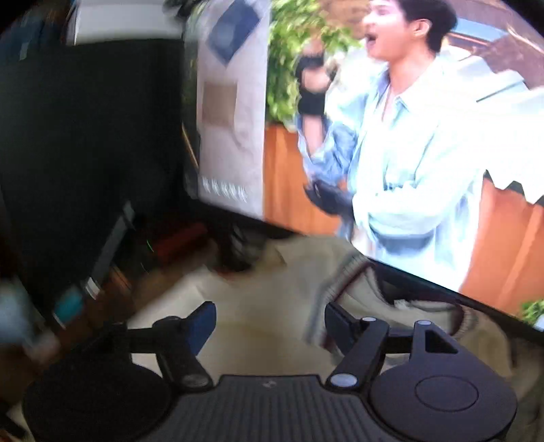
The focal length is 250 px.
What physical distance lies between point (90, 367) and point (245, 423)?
0.04 m

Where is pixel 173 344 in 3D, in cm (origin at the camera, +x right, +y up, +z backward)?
(-3.2, -3.1, -7.1)

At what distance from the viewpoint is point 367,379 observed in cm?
5.5

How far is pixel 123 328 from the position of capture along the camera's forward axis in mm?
81

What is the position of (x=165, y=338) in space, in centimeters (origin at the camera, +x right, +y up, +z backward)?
(-3.7, -3.1, -7.5)

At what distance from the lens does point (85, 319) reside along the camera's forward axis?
0.23m

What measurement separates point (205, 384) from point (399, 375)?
47 mm

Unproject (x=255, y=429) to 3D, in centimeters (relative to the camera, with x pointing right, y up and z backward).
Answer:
(-0.4, -3.4, -3.8)

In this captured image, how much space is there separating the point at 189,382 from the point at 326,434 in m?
0.03

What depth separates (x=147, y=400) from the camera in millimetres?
42

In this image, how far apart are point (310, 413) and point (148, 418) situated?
32 mm

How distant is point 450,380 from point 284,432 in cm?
4.2

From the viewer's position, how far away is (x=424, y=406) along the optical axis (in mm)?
39

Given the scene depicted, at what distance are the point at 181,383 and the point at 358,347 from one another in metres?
0.05

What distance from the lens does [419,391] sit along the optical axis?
4.4 centimetres

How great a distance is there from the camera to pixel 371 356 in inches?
2.50

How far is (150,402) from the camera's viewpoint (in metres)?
0.04

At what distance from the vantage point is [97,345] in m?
0.06
